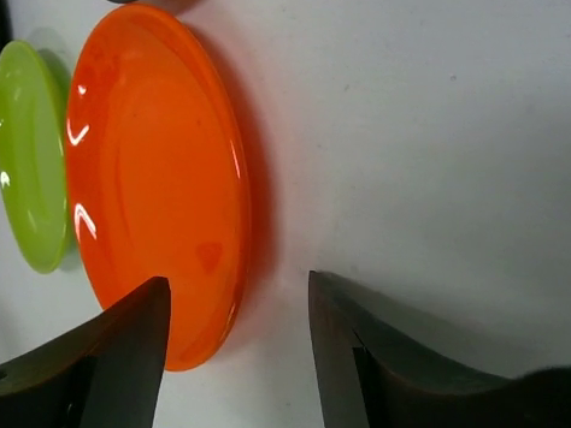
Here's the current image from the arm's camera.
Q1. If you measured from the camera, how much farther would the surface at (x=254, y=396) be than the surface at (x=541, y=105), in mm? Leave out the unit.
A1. 84

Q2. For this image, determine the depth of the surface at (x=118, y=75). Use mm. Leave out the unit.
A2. 210

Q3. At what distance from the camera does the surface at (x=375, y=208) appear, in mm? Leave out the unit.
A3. 131

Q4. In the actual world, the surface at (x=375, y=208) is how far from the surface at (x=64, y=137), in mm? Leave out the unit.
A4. 187

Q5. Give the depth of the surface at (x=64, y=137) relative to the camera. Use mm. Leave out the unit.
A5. 247

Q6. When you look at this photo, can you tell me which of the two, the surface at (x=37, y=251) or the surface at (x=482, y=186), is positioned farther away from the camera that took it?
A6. surface at (x=37, y=251)

